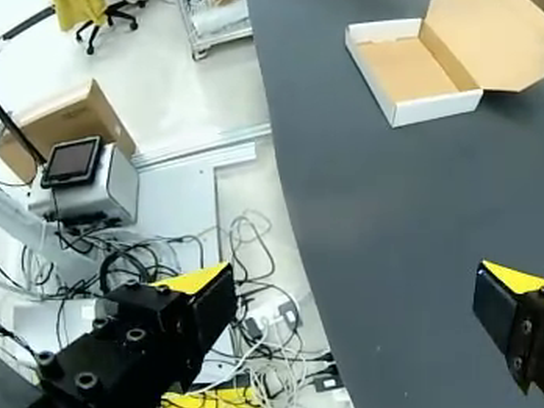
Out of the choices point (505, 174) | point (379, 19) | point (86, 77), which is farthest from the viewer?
point (86, 77)

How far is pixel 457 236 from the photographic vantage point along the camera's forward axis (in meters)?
0.320

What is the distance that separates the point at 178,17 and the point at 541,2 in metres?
2.677

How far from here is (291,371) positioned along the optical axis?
94.4 cm

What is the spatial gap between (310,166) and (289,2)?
41.8 centimetres

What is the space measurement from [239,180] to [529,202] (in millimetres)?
1076

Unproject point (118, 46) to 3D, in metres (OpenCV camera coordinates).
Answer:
(-1.193, -1.052, 2.021)

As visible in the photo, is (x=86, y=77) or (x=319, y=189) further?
(x=86, y=77)

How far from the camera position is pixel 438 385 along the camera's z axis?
0.256 meters

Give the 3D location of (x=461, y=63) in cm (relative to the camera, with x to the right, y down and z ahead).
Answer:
(27.6, -20.8, 39.7)

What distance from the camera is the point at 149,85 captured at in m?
1.718

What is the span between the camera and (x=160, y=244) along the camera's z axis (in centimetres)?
111.7

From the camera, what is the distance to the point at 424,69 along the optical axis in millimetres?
449

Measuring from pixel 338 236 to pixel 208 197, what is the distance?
0.905 meters

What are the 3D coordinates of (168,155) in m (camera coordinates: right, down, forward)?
(-0.463, -0.195, 1.392)

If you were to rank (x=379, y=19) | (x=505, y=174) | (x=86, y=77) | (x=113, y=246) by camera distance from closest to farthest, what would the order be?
(x=505, y=174) → (x=379, y=19) → (x=113, y=246) → (x=86, y=77)

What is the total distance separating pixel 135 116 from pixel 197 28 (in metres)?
0.574

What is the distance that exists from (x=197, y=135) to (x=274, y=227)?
587mm

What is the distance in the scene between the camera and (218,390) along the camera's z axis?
3.011 ft

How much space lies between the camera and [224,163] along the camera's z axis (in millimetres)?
1314

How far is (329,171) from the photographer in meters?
0.388

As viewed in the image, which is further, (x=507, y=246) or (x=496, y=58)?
(x=496, y=58)
